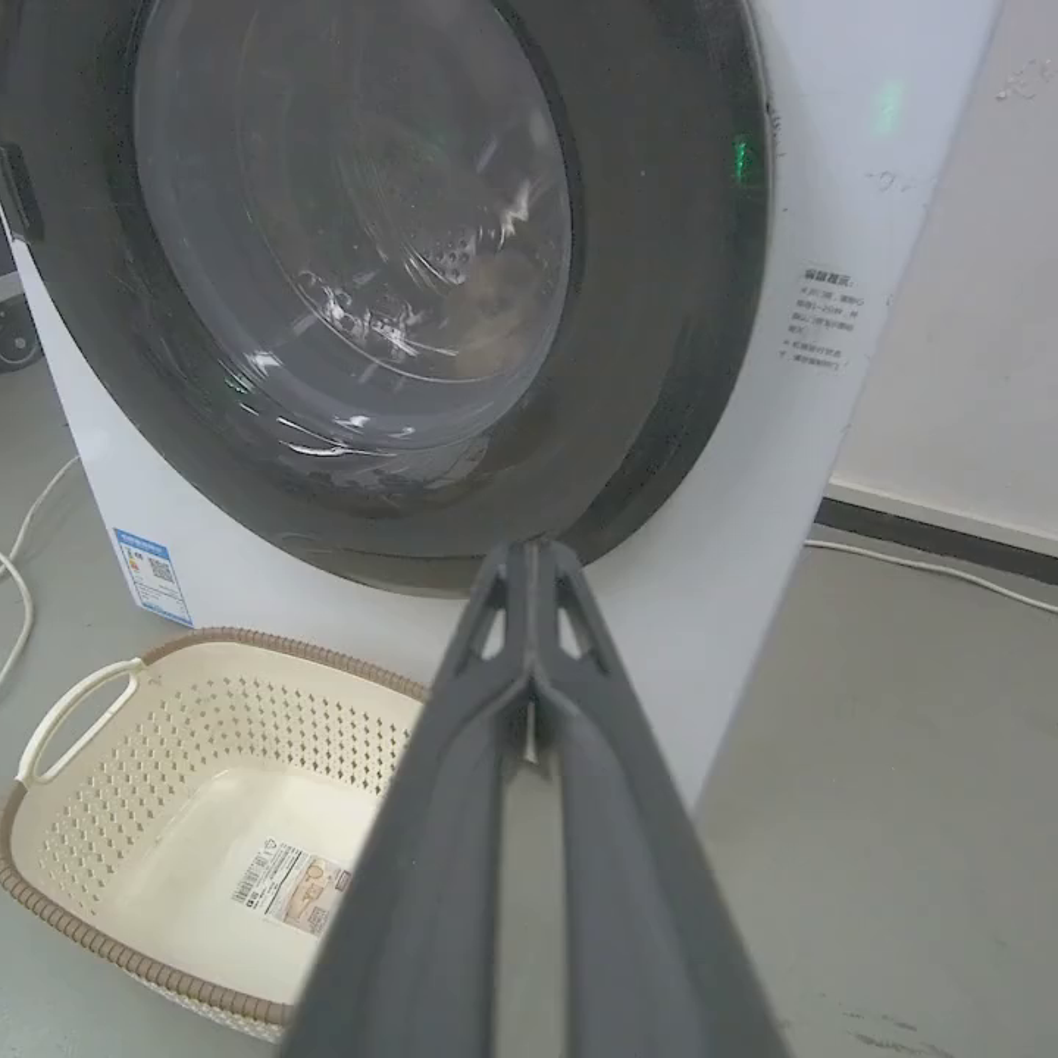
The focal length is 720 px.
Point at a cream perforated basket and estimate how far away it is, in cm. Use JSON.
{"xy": [213, 791], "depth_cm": 63.8}
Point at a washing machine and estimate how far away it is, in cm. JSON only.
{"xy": [462, 252], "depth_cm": 43.3}
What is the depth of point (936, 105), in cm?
28.1
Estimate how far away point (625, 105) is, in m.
0.295
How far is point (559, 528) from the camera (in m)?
0.417
